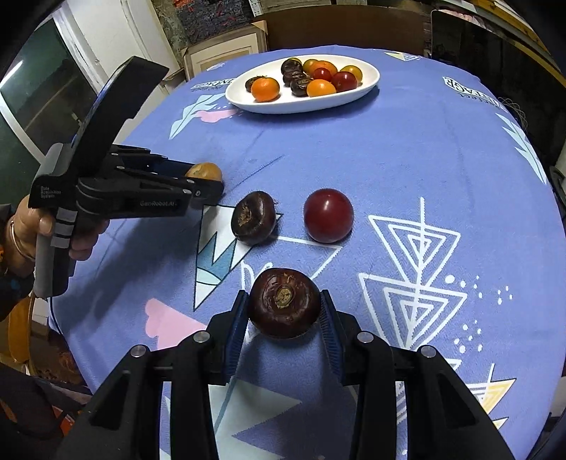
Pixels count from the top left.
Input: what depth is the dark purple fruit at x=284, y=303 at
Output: 10.9 cm
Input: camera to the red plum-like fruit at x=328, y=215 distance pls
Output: 14.7 cm
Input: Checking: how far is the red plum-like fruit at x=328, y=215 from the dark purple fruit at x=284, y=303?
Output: 6.9 cm
